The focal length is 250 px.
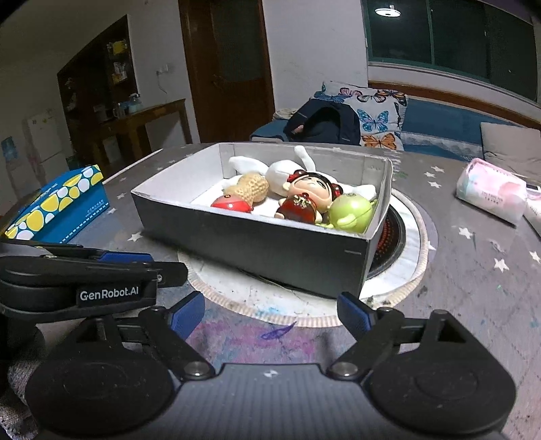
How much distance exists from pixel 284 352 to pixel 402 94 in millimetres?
1744

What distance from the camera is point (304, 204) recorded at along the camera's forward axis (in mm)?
253

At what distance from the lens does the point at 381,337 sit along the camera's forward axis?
0.07 metres

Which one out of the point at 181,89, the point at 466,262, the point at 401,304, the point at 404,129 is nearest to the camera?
the point at 401,304

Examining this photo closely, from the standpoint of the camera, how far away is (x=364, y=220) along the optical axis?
0.24 metres

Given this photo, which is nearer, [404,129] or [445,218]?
[445,218]

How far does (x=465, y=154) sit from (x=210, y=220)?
6.214 ft

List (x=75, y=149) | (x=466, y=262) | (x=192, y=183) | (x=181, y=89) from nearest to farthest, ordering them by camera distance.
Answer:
(x=466, y=262), (x=192, y=183), (x=181, y=89), (x=75, y=149)

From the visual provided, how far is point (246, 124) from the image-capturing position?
7.518ft

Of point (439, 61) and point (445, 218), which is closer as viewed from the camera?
point (445, 218)

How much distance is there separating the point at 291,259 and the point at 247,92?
2.34 m

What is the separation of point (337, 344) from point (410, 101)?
6.034 feet

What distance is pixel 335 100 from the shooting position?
1440 mm

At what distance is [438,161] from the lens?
1.497ft

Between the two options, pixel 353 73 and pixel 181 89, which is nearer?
pixel 353 73

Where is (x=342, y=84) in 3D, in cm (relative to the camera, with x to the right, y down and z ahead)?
(50.2, -104.9, 149.0)

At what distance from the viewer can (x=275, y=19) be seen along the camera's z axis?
57.52 inches

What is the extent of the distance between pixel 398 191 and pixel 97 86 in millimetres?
4367

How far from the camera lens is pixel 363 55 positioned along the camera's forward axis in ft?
4.71

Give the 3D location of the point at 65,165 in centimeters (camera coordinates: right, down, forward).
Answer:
(-341.8, -114.6, 302.4)

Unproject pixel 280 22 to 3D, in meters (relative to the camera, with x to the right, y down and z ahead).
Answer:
(0.077, -1.682, 1.470)

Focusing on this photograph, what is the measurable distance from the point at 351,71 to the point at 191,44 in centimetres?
149.0

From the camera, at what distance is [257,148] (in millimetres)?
373
